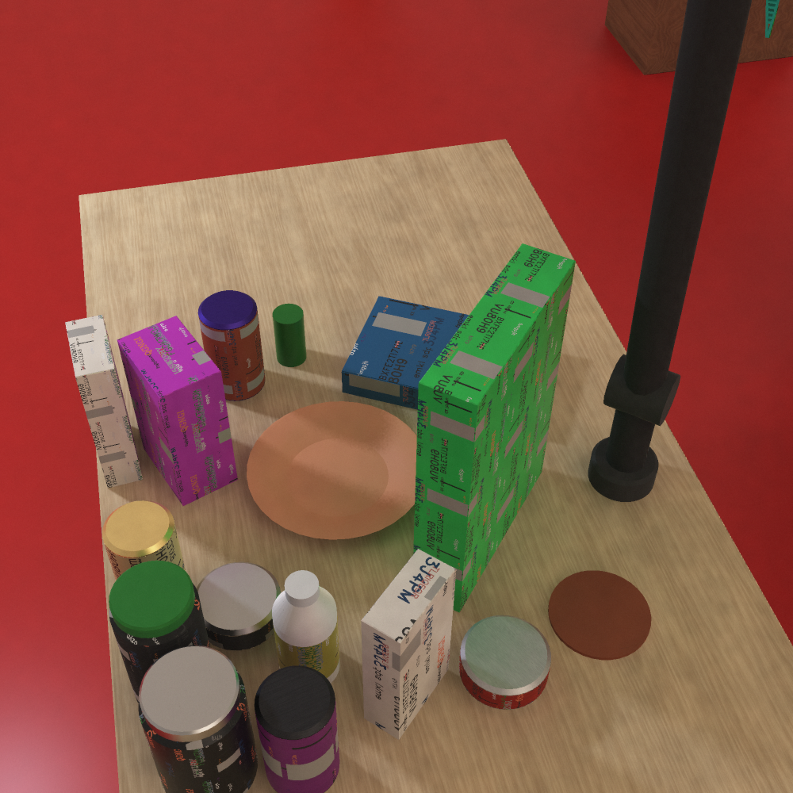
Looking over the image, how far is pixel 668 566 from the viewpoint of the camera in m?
1.122

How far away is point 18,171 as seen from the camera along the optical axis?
2.792 m

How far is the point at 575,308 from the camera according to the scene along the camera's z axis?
140.2 centimetres

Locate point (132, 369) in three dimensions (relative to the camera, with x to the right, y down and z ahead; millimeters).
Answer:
(-270, -28, 1104)

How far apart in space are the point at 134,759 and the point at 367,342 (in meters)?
0.550

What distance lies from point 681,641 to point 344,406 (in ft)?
1.479

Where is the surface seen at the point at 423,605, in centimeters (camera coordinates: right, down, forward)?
(2.3, 17.2, 89.1)

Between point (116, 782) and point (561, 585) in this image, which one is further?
point (116, 782)

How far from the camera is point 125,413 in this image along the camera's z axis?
3.673 ft

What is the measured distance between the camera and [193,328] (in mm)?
1370

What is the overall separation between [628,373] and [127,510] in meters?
0.500

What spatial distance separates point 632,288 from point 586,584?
1494mm

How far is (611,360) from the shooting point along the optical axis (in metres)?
1.335

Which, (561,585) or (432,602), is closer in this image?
(432,602)

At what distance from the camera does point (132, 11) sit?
3.401 meters

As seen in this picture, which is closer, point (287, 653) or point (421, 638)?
point (421, 638)

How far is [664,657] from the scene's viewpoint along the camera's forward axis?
1048 millimetres
